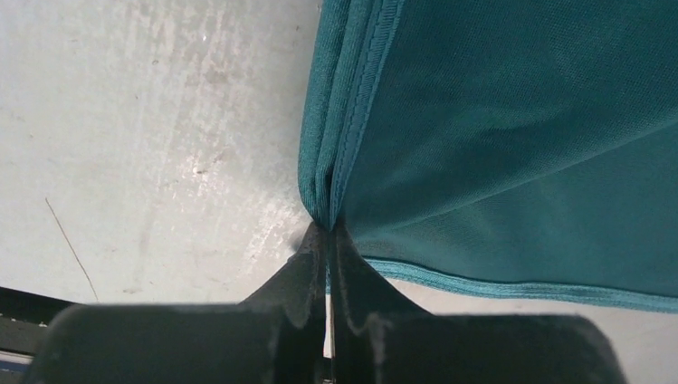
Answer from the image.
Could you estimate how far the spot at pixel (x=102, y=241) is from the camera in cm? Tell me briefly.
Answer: About 15.6 cm.
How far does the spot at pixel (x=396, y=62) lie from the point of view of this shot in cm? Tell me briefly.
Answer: Around 10.3 cm.
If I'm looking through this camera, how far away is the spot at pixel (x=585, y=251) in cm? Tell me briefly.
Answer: Looks like 16.6 cm.
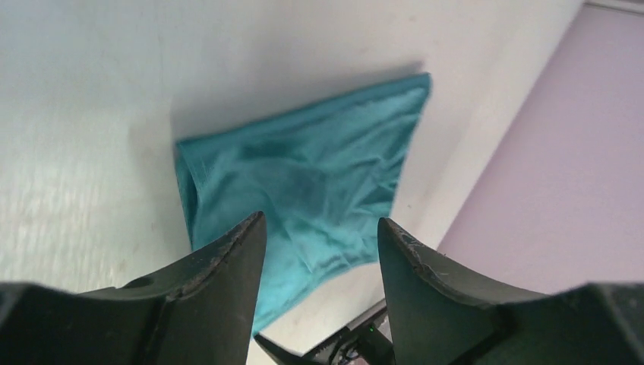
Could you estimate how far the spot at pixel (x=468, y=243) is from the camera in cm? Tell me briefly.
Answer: About 83.4 cm.
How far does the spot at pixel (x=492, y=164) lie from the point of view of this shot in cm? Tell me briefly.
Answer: Around 78.7 cm.
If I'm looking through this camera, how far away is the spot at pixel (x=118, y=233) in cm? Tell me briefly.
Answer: Looks like 16.5 cm.
